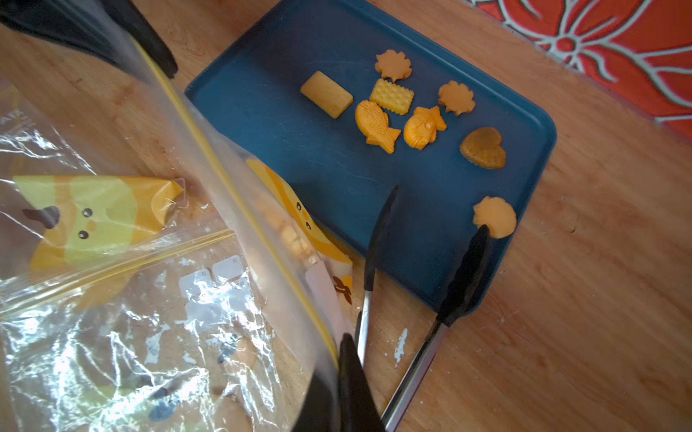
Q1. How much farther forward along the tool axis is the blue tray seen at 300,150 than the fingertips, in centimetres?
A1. I'd say 21 cm.

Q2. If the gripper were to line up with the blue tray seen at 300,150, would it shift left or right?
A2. Left!

